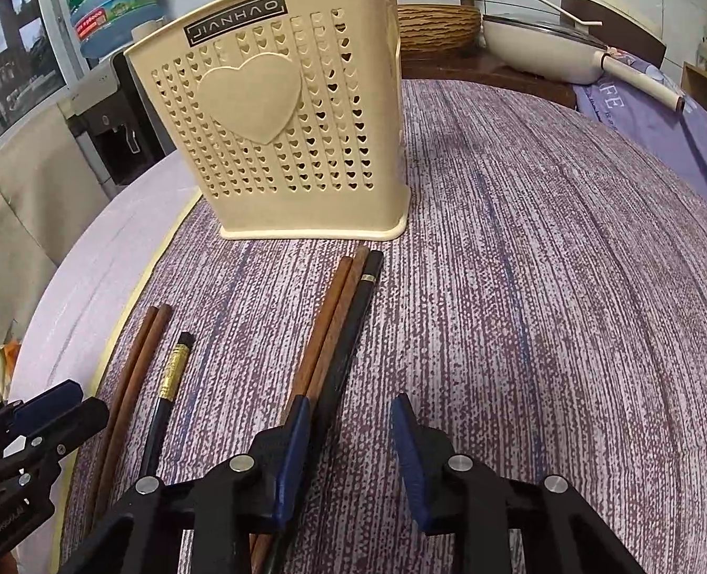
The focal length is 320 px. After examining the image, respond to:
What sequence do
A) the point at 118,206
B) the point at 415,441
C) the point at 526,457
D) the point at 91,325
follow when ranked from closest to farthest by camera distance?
the point at 415,441 → the point at 526,457 → the point at 91,325 → the point at 118,206

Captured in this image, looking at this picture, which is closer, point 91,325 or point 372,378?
point 372,378

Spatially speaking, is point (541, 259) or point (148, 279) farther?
point (148, 279)

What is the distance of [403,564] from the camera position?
0.084m

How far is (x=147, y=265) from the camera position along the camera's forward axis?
224 mm

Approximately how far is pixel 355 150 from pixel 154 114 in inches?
32.44

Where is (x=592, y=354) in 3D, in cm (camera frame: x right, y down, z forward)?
(11.7, 3.0, 12.4)

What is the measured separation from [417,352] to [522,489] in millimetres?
85

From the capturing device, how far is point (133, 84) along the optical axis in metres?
0.551

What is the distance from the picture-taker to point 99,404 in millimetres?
121

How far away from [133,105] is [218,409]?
848 millimetres

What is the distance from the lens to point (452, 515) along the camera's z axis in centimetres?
5.5

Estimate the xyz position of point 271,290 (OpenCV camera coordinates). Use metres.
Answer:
(-0.047, 0.002, 0.182)

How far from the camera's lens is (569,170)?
228 mm

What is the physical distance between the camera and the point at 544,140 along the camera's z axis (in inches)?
10.71

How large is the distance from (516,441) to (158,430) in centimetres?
16.8

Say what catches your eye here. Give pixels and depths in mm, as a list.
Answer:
- black chopstick (353, 324): 154 mm

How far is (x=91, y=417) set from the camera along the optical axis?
11.4 cm
